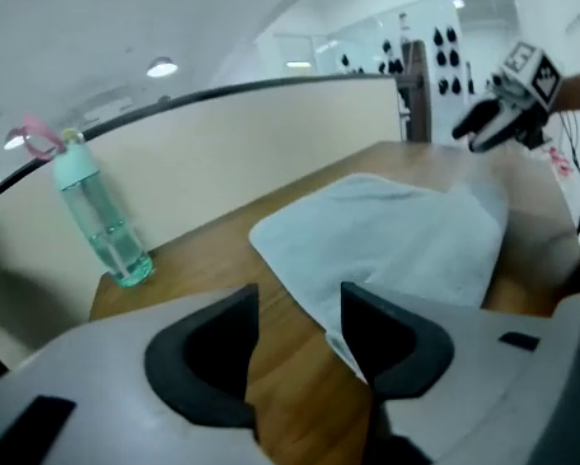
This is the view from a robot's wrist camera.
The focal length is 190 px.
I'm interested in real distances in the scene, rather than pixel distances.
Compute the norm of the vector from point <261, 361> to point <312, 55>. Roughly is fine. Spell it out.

Four hundred eleven centimetres

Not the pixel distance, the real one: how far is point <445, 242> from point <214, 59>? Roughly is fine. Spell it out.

Four hundred fourteen centimetres

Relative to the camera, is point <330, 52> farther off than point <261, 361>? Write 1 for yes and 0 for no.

1

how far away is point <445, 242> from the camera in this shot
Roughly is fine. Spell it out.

Twenty-one centimetres

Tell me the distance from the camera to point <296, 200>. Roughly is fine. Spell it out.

Forty-two centimetres

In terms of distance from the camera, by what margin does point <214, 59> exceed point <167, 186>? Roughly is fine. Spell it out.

Two hundred eleven centimetres

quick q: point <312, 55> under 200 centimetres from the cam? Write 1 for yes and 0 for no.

0

